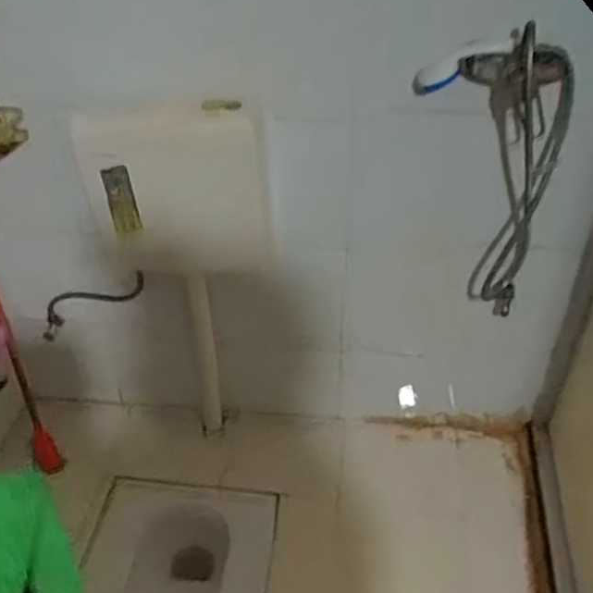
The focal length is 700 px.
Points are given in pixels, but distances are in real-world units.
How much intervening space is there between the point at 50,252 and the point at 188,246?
1.111 feet

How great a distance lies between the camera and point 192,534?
164.3 cm

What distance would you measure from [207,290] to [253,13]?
0.60m

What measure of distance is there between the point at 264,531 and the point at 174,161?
35.04 inches

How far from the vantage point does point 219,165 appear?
54.25 inches

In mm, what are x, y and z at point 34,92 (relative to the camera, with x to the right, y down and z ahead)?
(-531, -413, 1428)

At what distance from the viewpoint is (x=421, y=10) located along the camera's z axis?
4.667 feet

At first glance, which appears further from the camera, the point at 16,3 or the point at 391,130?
the point at 391,130

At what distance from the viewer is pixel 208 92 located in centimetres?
132.3

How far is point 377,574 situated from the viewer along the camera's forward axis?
1757 millimetres

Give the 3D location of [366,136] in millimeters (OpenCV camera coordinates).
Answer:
(155, -353, 1548)

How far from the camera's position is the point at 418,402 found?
1.98 metres

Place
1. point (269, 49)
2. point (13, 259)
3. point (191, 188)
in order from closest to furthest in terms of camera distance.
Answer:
point (269, 49)
point (191, 188)
point (13, 259)

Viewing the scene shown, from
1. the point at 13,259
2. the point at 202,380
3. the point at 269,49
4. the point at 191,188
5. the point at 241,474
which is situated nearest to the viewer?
the point at 269,49

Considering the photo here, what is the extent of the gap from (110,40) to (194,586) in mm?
1224

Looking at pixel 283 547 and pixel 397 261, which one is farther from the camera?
pixel 283 547

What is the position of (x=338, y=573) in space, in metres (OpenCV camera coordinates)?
(0.109, 0.725, 1.812)

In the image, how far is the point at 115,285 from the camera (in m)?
1.61

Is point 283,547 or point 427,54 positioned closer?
point 427,54

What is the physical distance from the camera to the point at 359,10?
152.1 cm

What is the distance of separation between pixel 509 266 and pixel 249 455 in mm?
934

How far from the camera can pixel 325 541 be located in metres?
1.87

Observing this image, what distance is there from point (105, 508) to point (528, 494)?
3.493 feet
